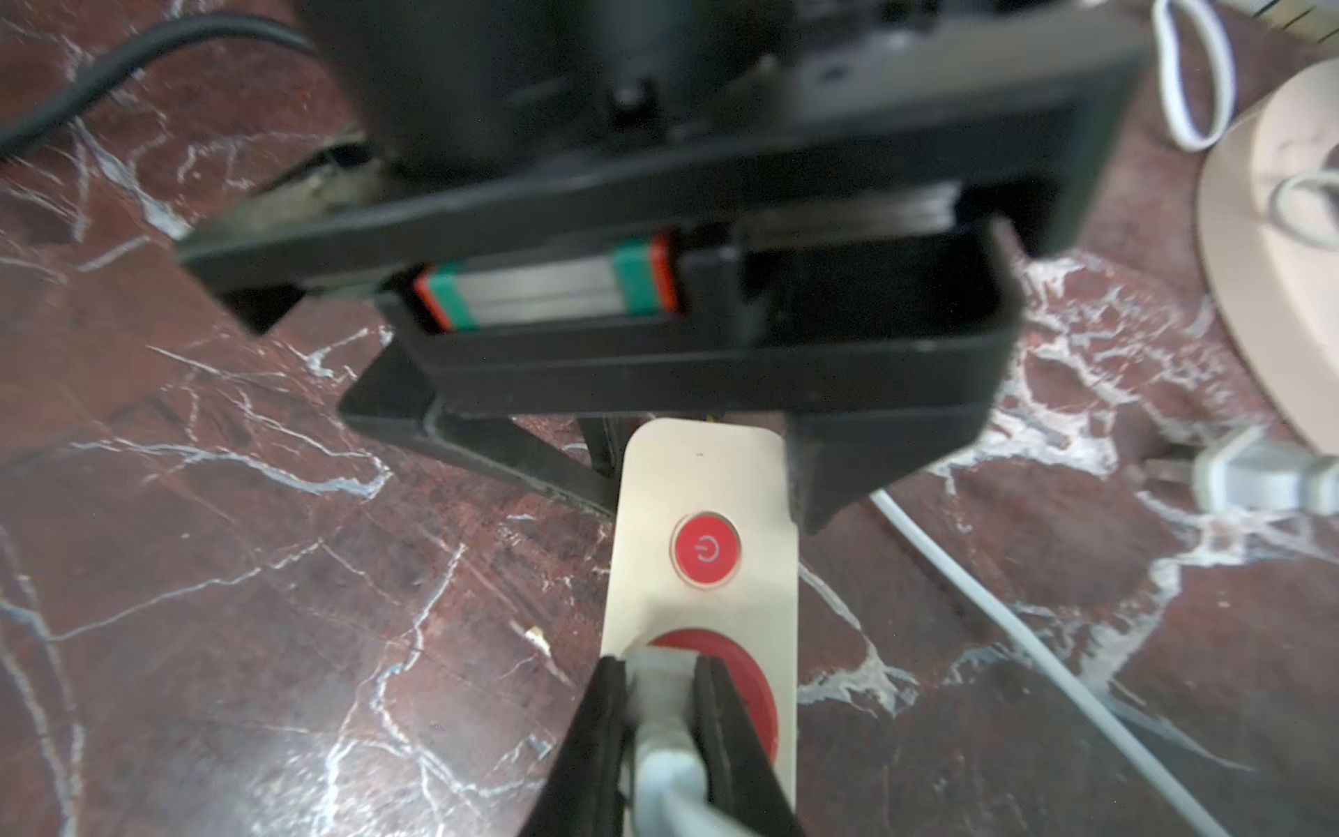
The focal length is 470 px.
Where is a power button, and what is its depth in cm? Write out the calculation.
Position in the image: (706, 549)
Edge pixels: (677, 567), (736, 531)
Size in the image = √((736 - 677)² + (567 - 531)²) = 69 px
Real size ≈ 1.6 cm
Depth = focal length · real size / size in the image = 470 · 1.6 / 69 = 10.9 cm
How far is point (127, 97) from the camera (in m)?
0.18
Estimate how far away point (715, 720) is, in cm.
7.0
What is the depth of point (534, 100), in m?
0.04
